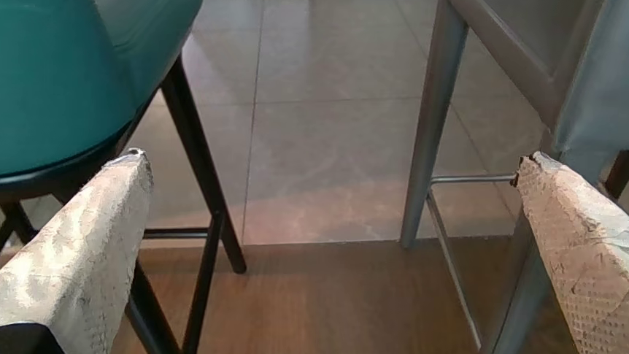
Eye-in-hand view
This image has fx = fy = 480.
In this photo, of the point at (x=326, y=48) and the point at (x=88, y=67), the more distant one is the point at (x=326, y=48).
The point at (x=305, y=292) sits 90.8 cm from the camera.
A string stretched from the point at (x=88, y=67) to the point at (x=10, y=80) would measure 4.8 cm.
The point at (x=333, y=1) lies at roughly 208.6 cm from the camera.
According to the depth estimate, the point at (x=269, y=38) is 182.0 cm from the camera.
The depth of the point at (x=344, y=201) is 111.1 cm.
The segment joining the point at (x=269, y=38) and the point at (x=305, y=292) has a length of 119.2 cm.
